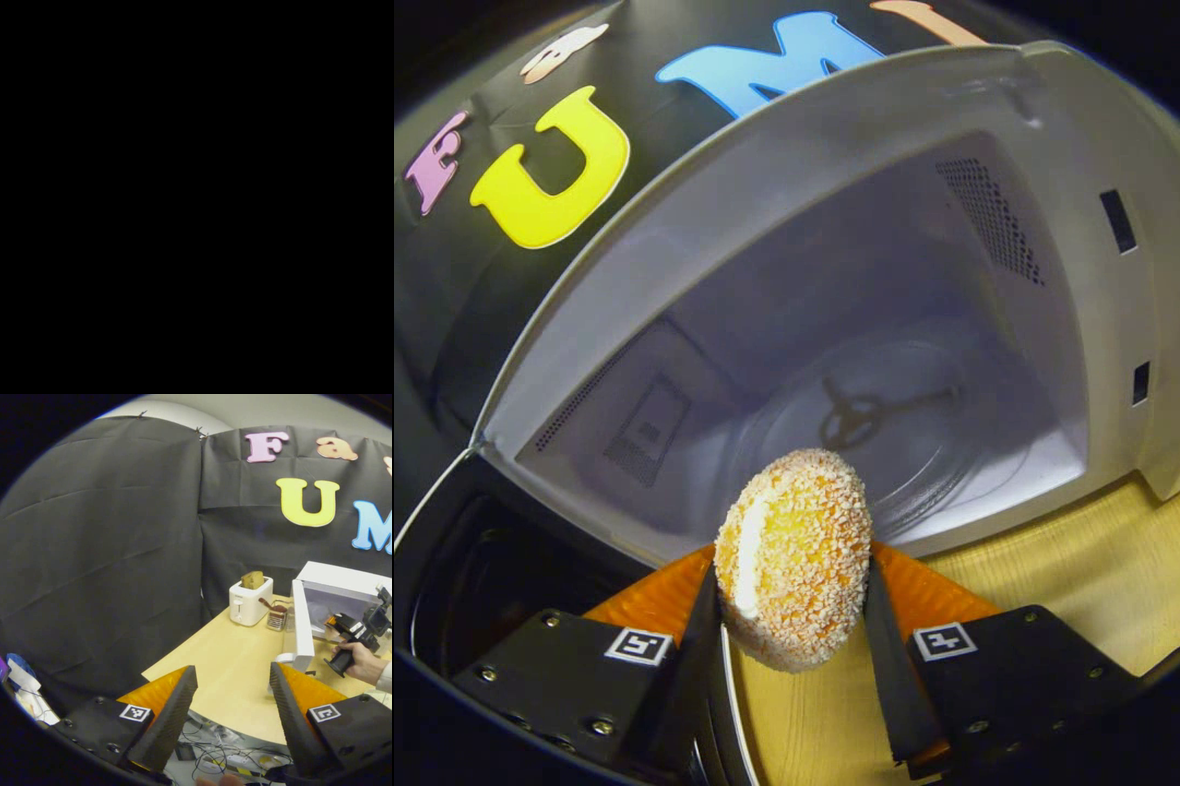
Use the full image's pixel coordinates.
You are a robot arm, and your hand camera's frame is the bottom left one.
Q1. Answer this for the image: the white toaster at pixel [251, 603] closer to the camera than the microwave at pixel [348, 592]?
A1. no

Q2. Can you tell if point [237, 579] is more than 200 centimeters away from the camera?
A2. no

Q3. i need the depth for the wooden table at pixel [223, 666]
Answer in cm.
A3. 50.7

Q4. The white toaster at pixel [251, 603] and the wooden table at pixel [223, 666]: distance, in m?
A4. 0.287

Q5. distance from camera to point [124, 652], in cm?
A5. 82.0

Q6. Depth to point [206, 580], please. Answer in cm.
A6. 120.2

